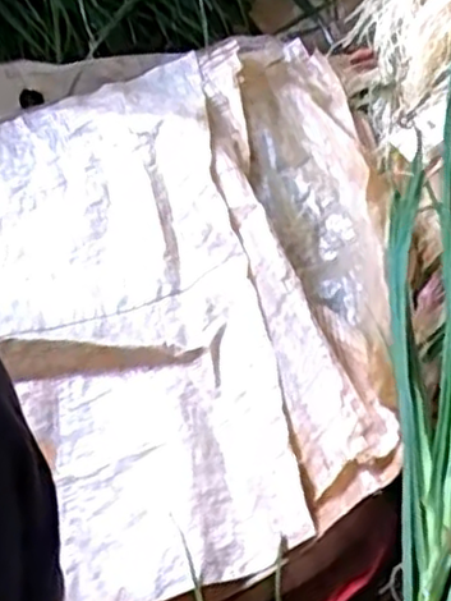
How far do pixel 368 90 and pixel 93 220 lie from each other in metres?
0.319

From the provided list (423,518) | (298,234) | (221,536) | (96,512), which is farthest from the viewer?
(298,234)

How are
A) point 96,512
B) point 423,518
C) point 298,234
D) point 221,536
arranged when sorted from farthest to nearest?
point 298,234 → point 96,512 → point 221,536 → point 423,518

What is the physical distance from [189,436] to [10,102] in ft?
1.571

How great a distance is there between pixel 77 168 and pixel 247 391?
1.110 feet

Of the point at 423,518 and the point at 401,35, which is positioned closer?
the point at 423,518

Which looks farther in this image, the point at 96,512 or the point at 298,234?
the point at 298,234

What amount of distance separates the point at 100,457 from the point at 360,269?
0.249m

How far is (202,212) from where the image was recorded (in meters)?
0.745

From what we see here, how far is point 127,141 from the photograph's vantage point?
0.832 meters

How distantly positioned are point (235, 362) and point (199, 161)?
0.208m

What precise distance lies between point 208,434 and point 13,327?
0.206 m

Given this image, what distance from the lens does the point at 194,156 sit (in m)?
0.779

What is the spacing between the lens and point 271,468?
1.942 feet

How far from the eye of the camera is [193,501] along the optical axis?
0.613 m

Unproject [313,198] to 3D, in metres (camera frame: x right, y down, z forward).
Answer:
(0.080, -0.092, 0.765)

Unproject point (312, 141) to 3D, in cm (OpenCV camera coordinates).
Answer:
(8.3, -15.2, 80.3)

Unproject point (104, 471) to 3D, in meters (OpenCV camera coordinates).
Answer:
(-0.092, 0.129, 0.669)

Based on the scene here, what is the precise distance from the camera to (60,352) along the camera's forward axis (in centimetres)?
72.2

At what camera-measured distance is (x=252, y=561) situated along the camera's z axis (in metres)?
0.576

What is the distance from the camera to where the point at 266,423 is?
616mm

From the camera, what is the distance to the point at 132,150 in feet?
2.707
